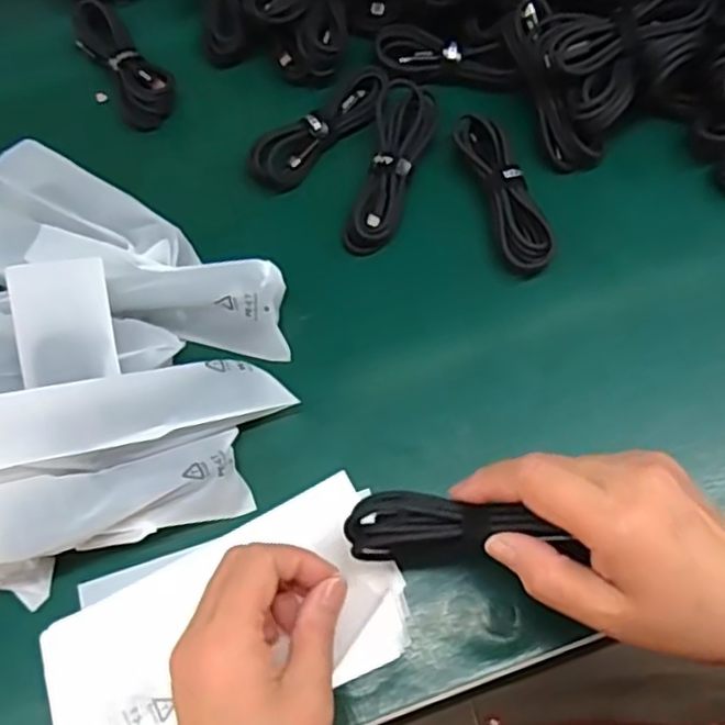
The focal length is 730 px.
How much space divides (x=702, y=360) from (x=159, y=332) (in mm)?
314

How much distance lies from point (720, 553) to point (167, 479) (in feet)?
0.82

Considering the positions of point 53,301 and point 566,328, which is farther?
point 566,328

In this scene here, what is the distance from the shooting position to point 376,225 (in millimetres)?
444

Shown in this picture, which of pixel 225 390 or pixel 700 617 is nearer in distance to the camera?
pixel 700 617

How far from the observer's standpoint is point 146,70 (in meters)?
0.50

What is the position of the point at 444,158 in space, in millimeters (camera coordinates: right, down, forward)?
(52, -130, 466)

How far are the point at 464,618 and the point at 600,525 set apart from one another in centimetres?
11.1

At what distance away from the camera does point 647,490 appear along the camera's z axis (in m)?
0.29

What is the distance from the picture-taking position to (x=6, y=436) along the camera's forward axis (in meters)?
0.33

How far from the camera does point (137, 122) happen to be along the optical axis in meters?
0.51

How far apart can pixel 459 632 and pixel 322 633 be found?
0.08 metres

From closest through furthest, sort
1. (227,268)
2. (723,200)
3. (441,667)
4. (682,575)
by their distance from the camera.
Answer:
(682,575), (441,667), (227,268), (723,200)

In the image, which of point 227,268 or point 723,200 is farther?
point 723,200

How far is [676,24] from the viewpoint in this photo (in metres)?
0.44

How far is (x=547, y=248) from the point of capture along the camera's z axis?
1.397ft

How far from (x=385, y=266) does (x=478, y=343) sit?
0.07 metres

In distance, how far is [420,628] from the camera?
365 millimetres

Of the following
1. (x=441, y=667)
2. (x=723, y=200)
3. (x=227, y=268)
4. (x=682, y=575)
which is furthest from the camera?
(x=723, y=200)

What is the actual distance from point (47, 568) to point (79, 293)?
0.14 metres

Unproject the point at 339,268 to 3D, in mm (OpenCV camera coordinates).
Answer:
(-14, -58, 451)

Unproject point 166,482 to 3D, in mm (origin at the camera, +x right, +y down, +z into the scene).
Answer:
(-96, 59, 360)

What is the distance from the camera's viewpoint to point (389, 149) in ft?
1.50
